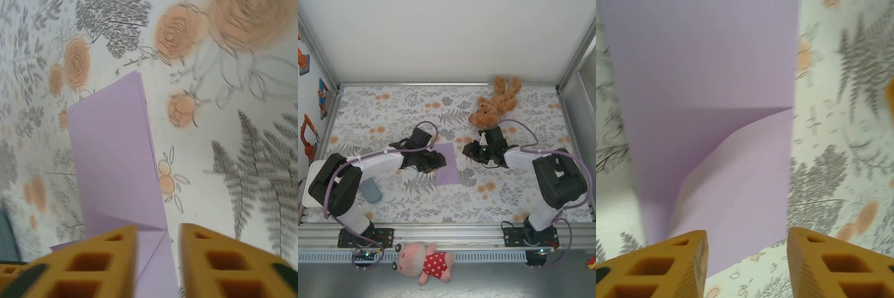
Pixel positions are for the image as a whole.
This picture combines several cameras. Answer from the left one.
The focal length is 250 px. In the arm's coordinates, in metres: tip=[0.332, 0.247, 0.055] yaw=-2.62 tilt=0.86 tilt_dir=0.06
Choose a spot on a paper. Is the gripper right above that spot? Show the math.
Paper: pixel (116, 160)
Where the gripper would land: (218, 209)
Error right in the image ≈ -0.082 m
Error up in the image ≈ 0.015 m
Image right, in the arm's axes = (cos(yaw), sin(yaw)) = (cos(-2.62), sin(-2.62)) = (-0.867, -0.498)
Image up, in the arm's axes = (-sin(yaw), cos(yaw)) = (0.498, -0.867)
Move = error right · image right + error up · image up = -0.082 · (-0.867, -0.498) + 0.015 · (0.498, -0.867) = (0.079, 0.028) m
New position = tip + move = (0.332, 0.247) + (0.079, 0.028) = (0.411, 0.275) m
Distance to move = √(0.079² + 0.028²) = 0.084 m
Lined up (within 0.02 m)? 0.084 ≥ 0.02, so no
